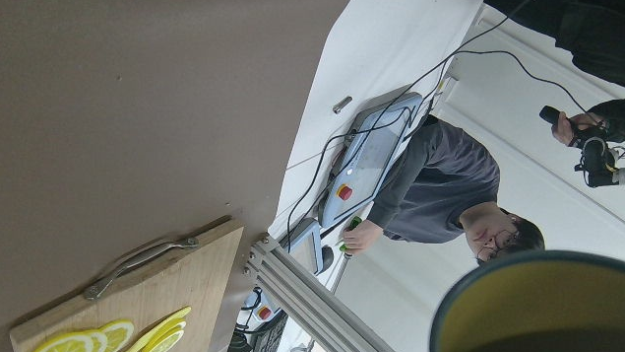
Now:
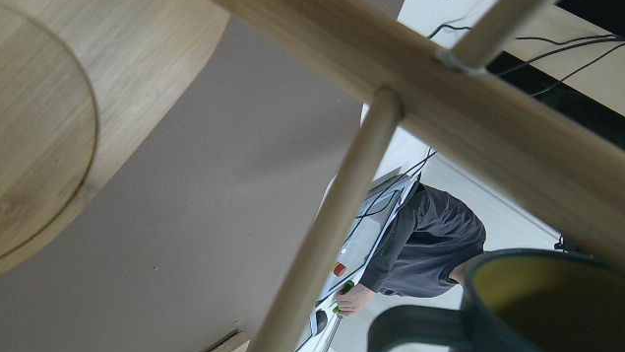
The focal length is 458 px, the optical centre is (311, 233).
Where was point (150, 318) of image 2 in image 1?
[121, 157]
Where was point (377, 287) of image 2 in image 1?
[385, 224]
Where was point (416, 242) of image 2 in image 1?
[426, 180]
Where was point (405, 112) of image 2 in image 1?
out of view
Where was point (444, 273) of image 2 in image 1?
[452, 216]
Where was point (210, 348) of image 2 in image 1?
[199, 230]
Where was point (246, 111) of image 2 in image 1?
out of view
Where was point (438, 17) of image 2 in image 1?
out of view
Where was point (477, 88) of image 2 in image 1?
out of view
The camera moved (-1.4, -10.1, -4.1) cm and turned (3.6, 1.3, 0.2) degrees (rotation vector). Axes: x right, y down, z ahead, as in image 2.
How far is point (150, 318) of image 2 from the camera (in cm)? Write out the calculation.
Match in image 1: (121, 157)
Lens distortion: small
Without the rotation = (121, 157) rotated by (-3.6, -1.3, -0.2) degrees = (110, 186)
Disparity in y = 186 − 318 = -132 px
Pixels from centre = 186 − 233 = -47 px
Depth = (focal length × move down − pixels from centre × move ahead) / disparity = (458 × (-10.1) − (-47) × (-4.1)) / (-132) = (-4625.8 − 192.7) / (-132) = -4818.5 / (-132) = 36.5 cm
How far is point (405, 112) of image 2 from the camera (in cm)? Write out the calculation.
Match in image 1: out of view, so can't triangulate
Estimated depth ≈ 12.7 cm
